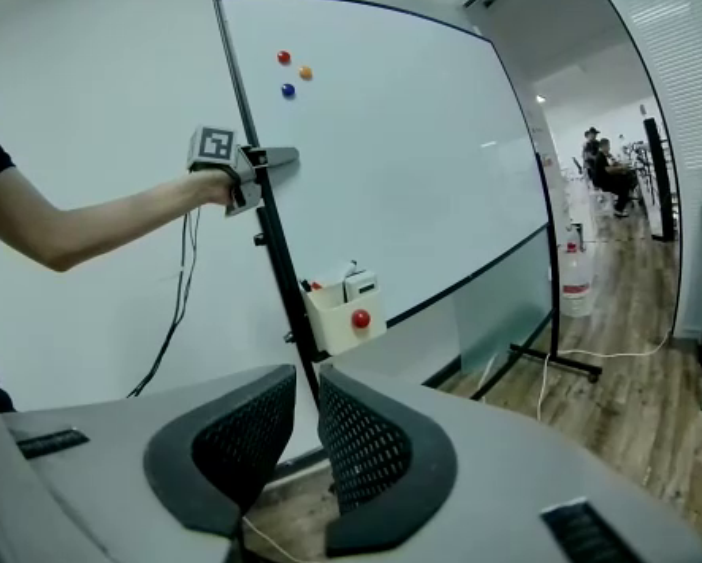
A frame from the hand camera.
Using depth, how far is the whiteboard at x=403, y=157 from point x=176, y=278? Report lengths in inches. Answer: approx 32.6 inches
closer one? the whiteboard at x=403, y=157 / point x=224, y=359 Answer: I'd say the whiteboard at x=403, y=157.
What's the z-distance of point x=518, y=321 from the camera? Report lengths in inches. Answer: The camera is 61.1 inches from point x=518, y=321.
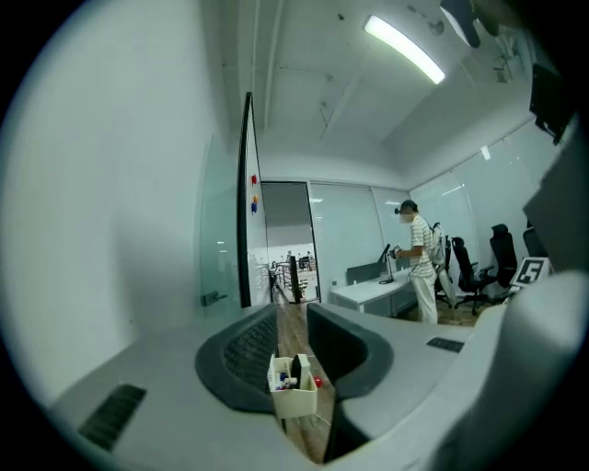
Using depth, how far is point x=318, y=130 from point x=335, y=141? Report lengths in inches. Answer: approx 14.5 inches
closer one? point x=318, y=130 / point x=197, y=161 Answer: I'd say point x=197, y=161.
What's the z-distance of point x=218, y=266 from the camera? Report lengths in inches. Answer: The camera is 36.1 inches from point x=218, y=266.
